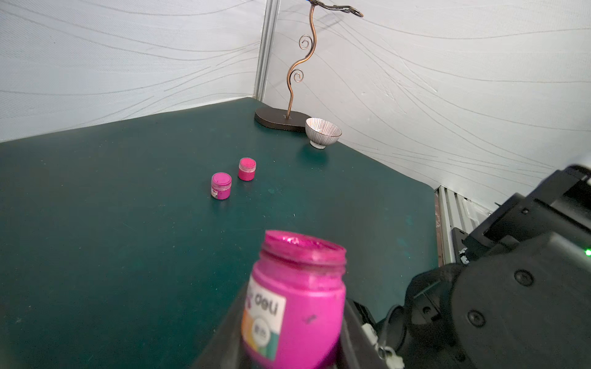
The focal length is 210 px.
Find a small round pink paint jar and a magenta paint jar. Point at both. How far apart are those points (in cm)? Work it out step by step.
Small round pink paint jar: at (220, 178), depth ≈ 35.6 cm
Magenta paint jar: at (294, 304), depth ≈ 5.9 cm
Gap in the image plane ≈ 12.8 cm
Depth gap = 35.6 − 5.9 = 29.7 cm
Distance = √(gap in the image plane² + depth gap²) = √(12.8² + 29.7²) = 32.3 cm
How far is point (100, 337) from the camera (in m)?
0.195
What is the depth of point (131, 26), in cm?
41.8
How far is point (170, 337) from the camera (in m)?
0.208
